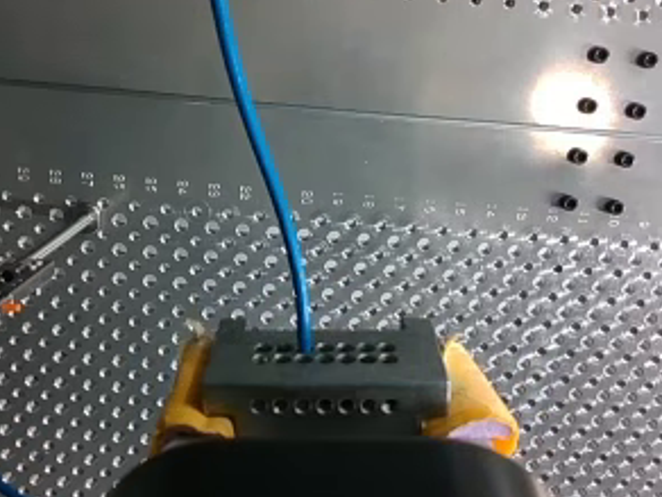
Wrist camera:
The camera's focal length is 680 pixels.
Of the two, point <624, 432> and point <311, 80>, the farther is point <624, 432>.
The z-distance from the camera to point <261, 253> is 45.0 cm.
In camera coordinates, point <547, 475> has a depth of 50.3 cm.
The vector from point <499, 307> to point <624, 432> has a length of 13.7 cm.
The estimated depth of point <499, 307> from the camera is 46.7 cm.
Point <617, 409> appears at a camera distance of 49.2 cm.
